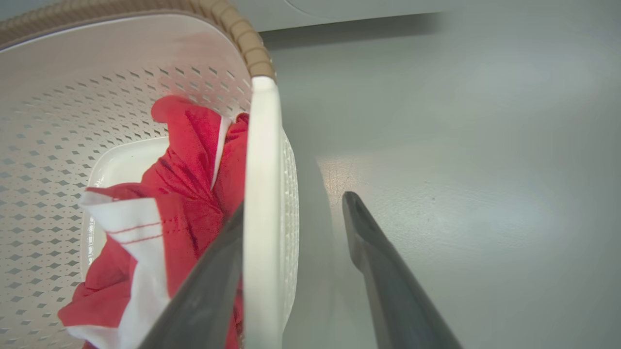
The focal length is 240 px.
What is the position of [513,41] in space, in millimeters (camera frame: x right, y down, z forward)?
(170, -125, 192)

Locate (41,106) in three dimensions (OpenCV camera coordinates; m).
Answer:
(-0.237, -0.074, 0.200)

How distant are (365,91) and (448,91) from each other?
2.70 inches

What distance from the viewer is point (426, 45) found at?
0.681ft

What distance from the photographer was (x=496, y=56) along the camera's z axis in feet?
0.636

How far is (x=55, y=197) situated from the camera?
0.227 m

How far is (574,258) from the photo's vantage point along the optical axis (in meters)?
0.164

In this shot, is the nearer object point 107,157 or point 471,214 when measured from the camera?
point 471,214

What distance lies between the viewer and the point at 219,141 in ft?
0.609

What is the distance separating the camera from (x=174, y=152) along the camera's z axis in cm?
17.5

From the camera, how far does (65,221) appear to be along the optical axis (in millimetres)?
232

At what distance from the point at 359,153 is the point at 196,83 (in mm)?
145

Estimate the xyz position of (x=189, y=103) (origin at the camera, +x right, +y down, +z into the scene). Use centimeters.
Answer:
(-10.2, -7.5, 20.3)

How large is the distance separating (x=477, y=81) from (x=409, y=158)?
0.278ft

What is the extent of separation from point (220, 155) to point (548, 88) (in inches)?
10.47

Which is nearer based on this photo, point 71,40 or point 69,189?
point 71,40

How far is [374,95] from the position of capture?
0.697 feet

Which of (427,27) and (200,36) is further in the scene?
(427,27)

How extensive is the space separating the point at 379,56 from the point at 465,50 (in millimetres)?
72

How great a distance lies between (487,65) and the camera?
195 mm

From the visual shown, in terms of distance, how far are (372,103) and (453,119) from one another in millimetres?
69
